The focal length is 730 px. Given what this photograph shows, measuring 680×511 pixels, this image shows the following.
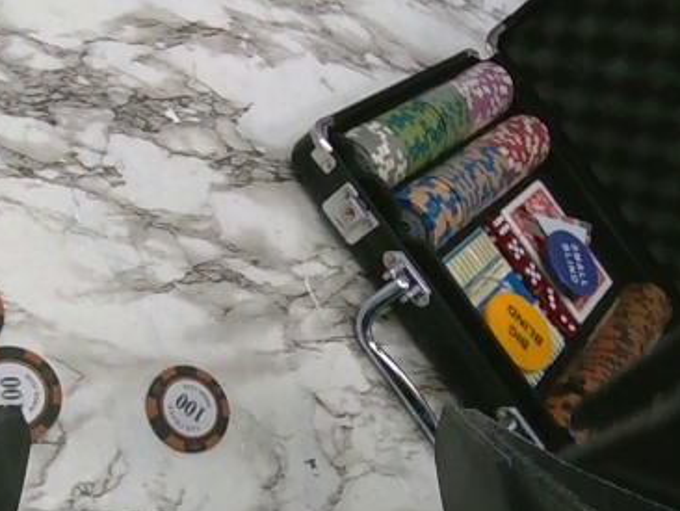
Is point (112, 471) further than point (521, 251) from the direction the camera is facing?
No

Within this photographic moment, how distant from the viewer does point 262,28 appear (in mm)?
471

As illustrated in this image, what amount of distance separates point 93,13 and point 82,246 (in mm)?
142

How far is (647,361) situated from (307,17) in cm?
31.8

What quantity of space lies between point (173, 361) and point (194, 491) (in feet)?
0.195

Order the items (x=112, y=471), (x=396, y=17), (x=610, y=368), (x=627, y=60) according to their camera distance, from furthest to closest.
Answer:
(x=396, y=17) → (x=627, y=60) → (x=610, y=368) → (x=112, y=471)

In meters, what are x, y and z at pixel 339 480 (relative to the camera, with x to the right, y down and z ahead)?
(0.000, 0.109, 0.348)

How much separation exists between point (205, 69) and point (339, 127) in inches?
3.32

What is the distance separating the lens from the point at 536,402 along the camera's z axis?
39.8 centimetres

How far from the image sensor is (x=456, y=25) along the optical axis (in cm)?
62.5

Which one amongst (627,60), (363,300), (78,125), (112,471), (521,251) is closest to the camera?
(112,471)

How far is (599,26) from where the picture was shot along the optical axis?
0.527 metres

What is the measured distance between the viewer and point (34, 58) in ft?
1.156

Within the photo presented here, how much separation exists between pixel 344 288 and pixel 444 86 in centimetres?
15.9

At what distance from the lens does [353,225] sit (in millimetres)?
406

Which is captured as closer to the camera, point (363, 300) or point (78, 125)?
point (78, 125)

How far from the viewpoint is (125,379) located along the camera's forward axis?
0.303m

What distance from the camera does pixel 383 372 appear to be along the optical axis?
394mm

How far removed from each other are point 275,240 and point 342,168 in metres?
0.053

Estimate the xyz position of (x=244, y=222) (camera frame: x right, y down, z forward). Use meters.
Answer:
(-0.051, -0.017, 0.387)

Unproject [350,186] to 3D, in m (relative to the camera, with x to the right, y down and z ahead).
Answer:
(0.005, -0.036, 0.398)

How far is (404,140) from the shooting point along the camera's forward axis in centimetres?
42.3
